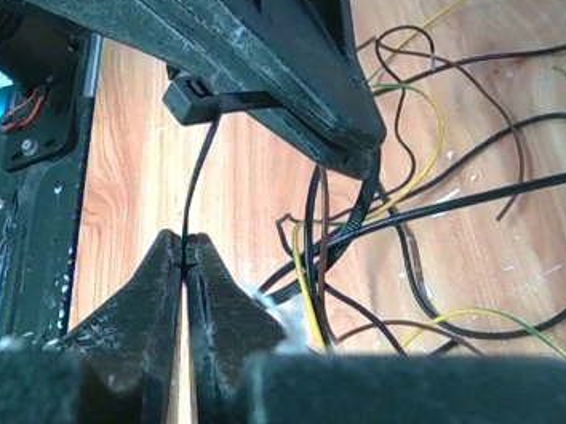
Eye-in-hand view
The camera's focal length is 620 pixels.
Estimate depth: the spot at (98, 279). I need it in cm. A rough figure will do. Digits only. 38
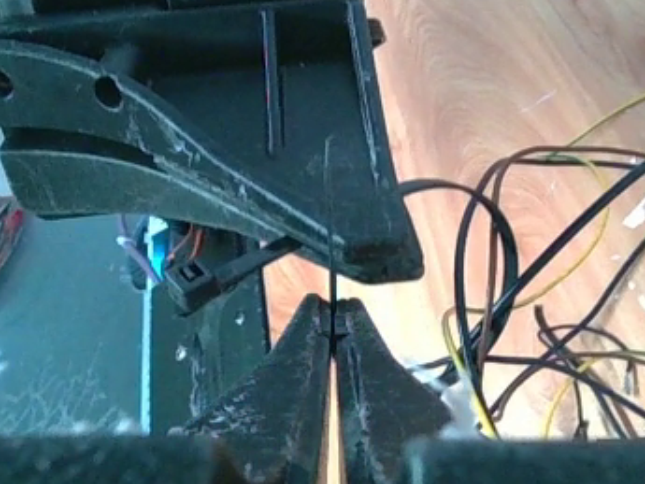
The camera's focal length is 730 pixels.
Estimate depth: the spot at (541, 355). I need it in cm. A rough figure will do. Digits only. 32
